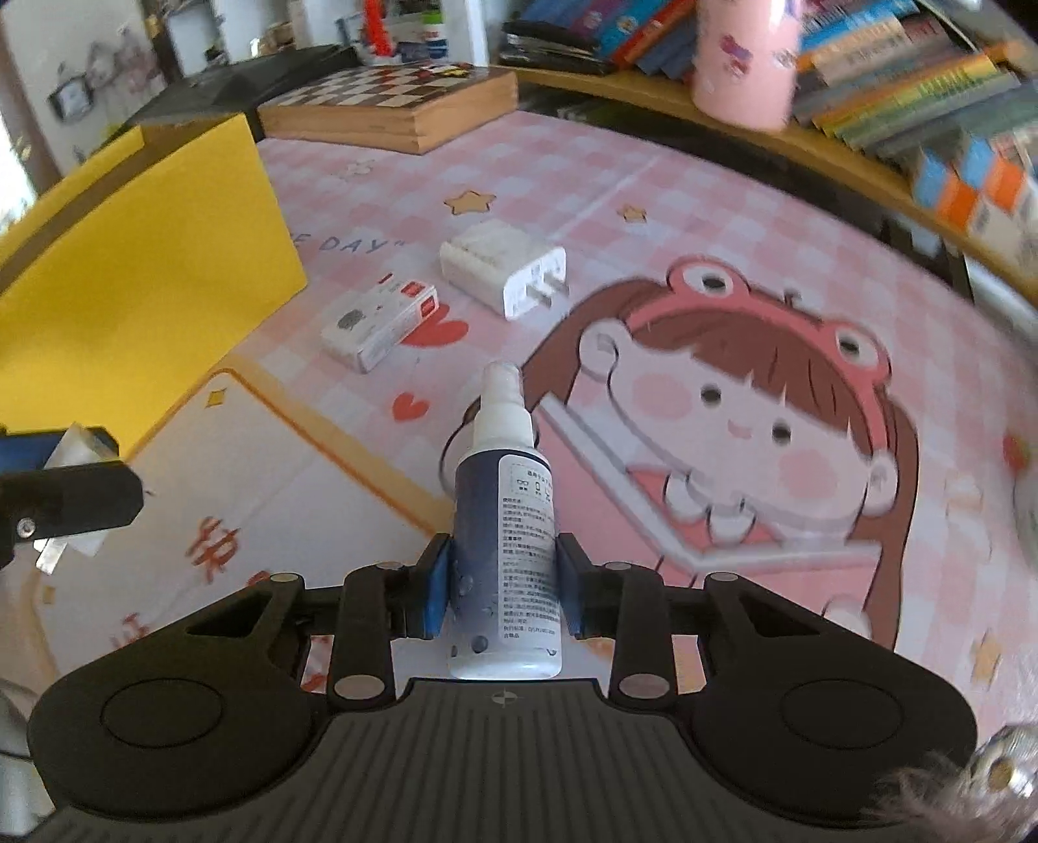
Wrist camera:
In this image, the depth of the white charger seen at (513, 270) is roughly 22 centimeters.
